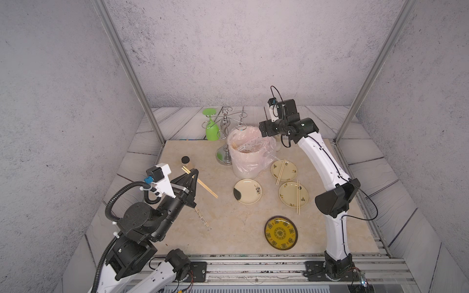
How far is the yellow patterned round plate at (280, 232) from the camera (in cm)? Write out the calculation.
Real span ≈ 14.8 cm
Edge pixels: (269, 243), (292, 221)
Apparent span = sqrt((292 - 269)^2 + (243 - 221)^2) = 32 px
Focal length ≈ 180 px
Distance from the camera = focal length * real span / apparent span = 180 * 14.8 / 32 = 83.2 cm
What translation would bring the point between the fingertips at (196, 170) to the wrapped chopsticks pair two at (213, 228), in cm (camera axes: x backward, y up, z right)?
-30.9, -30.2, 0.7
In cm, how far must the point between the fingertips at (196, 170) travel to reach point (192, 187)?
5.3
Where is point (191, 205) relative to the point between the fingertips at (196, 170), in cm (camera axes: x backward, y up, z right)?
6.3, -9.0, 0.1
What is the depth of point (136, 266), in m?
0.412
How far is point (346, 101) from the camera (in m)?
1.050
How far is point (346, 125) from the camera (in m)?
1.145
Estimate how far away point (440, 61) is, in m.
0.622
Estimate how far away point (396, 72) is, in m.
0.800
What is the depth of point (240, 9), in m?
0.739
